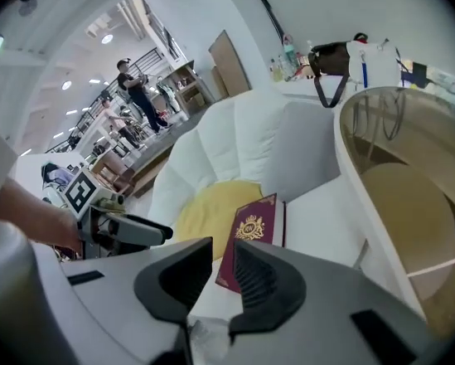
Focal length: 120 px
How much farther into the scene does point [276, 72] lie than the book at [252, 235] (centimeters)? Number only.
=> 44.7
From the camera's point of view, is point [205, 77] or point [178, 259] farther away?
=> point [205, 77]
Point [224, 146] further away than point [320, 181]? Return a boolean.
=> true
What depth would a depth sensor at the camera report for point [132, 192] (centimeters)? Number only.
=> 182.0
